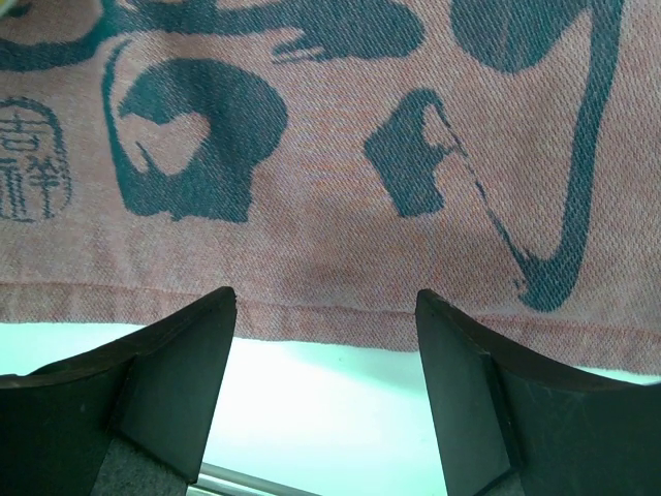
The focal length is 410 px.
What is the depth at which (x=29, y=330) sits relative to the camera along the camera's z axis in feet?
0.751

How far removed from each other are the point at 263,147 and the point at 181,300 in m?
0.090

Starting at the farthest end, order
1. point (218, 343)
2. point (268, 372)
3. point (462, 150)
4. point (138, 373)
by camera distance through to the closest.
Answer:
1. point (268, 372)
2. point (462, 150)
3. point (218, 343)
4. point (138, 373)

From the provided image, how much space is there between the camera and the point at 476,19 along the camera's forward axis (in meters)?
0.148

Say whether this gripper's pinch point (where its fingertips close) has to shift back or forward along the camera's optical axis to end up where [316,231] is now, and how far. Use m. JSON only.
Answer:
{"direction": "forward", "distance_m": 0.035}

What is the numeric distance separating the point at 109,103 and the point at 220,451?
0.197 metres

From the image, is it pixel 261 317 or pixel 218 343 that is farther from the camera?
pixel 261 317

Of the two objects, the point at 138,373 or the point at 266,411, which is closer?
the point at 138,373

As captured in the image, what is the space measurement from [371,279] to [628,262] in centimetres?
10.8

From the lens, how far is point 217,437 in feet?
0.772

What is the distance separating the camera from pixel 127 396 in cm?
7.5

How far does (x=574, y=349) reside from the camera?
18.5 centimetres

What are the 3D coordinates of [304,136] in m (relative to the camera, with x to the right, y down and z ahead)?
(-0.015, -0.046, 0.171)

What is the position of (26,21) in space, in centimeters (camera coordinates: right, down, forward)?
(-13.2, -9.4, 17.0)

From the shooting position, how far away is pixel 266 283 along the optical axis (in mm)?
195

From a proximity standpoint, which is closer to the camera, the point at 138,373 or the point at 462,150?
the point at 138,373

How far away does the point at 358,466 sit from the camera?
0.747 feet

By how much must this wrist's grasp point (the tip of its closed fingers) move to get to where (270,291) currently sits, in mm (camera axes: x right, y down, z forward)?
(-28, 4, 47)

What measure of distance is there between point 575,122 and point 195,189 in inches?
6.26

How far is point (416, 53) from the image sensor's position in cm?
15.6

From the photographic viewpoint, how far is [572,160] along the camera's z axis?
156 mm

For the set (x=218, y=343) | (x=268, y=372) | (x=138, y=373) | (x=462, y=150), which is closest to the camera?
(x=138, y=373)

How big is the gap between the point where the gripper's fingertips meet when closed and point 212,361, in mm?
45

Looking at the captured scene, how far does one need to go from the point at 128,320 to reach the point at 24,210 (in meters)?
0.074

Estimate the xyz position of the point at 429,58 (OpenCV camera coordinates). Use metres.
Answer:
(0.034, -0.072, 0.156)

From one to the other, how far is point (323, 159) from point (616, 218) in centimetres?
12.1

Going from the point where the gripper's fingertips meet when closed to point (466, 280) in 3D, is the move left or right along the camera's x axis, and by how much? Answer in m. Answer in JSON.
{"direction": "right", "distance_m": 0.062}
